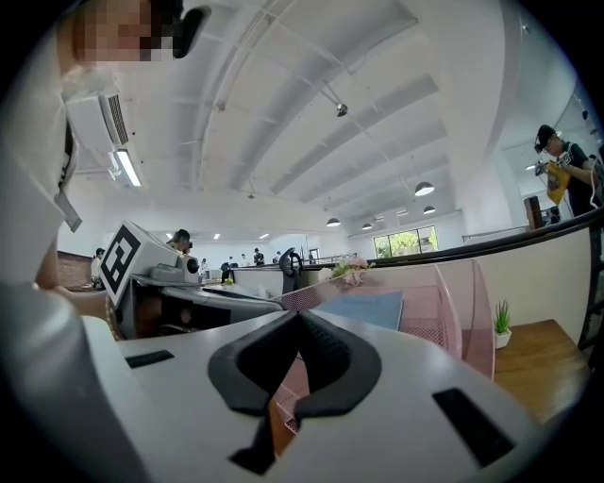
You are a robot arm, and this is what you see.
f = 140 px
Checking the surface at (x=196, y=184) against the surface at (x=292, y=114), the one with less depth is the surface at (x=292, y=114).
A string stretched from the surface at (x=258, y=199) to the surface at (x=330, y=184) would measure 2.6 meters.
The surface at (x=411, y=220) is at a depth of 4.9 meters.
The z-distance from the camera to the surface at (x=258, y=199) is 4.9 meters.
From where the picture was taken, the surface at (x=242, y=144) is about 2.8 meters away.
A string stretched from the surface at (x=411, y=220) to the surface at (x=311, y=189) would measure 4.2 meters.
The camera is separated from the surface at (x=311, y=189) by 5.1 meters.
The range from the camera to the surface at (x=330, y=184) is 4.7 meters.
